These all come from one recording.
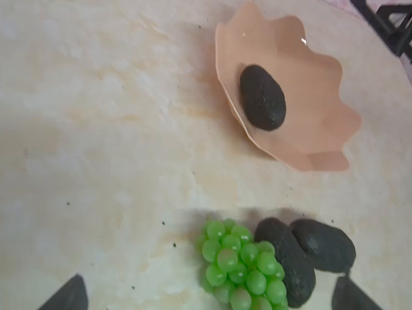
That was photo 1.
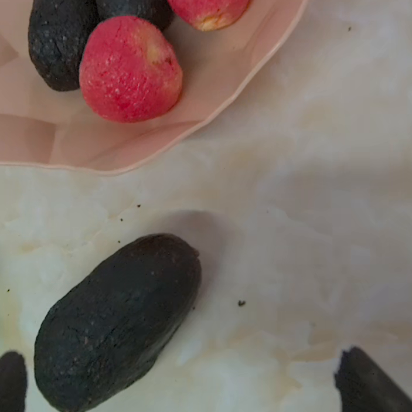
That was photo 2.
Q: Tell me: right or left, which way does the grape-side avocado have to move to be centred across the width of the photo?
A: right
